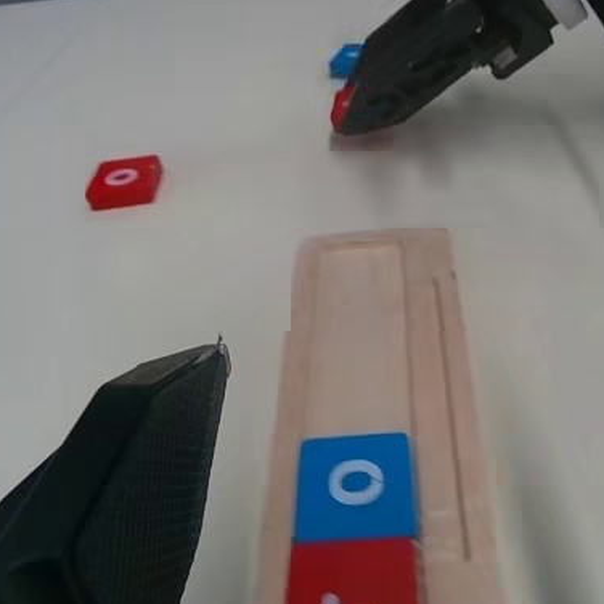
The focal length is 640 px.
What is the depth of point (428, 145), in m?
0.308
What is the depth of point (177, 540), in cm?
8.1
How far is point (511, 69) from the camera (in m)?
0.269
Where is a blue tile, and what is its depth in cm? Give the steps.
Position in the image: (355, 481)
Endpoints: (297, 490), (412, 485)
Apparent span = sqrt((412 - 297)^2 + (490 - 485)^2) = 115 px
Actual span: about 3.0 cm
Depth = focal length * actual span / apparent span = 640 * 3.0 / 115 = 16.7 cm
